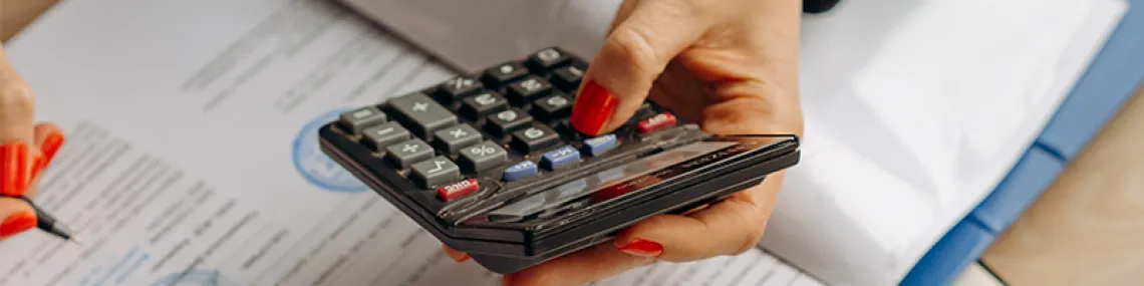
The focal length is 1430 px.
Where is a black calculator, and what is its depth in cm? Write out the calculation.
Position in the image: (536, 164)
Edges: (323, 150), (793, 164)
Size in pixels = √((793 − 323)² + (164 − 150)²) = 470 px
Real size ≈ 19.4 cm
Depth = focal length × real size ÷ size in pixels = 1430 × 19.4 ÷ 470 = 59.0 cm
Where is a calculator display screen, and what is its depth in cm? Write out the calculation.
Position in the image: (620, 178)
Edges: (488, 217), (746, 146)
Size in pixels = √((746 − 488)² + (217 − 146)²) = 268 px
Real size ≈ 10.8 cm
Depth = focal length × real size ÷ size in pixels = 1430 × 10.8 ÷ 268 = 57.6 cm
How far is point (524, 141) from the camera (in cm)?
61.0
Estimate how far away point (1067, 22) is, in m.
0.863
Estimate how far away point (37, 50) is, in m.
0.857
